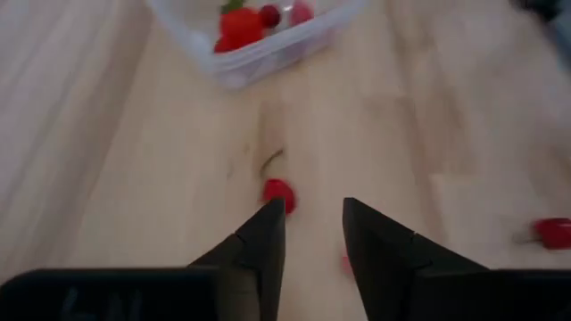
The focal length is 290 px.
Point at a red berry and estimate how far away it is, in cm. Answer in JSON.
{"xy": [278, 190], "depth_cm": 19.3}
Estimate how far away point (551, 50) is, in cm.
33.7
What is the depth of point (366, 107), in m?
0.261
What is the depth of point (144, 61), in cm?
25.8
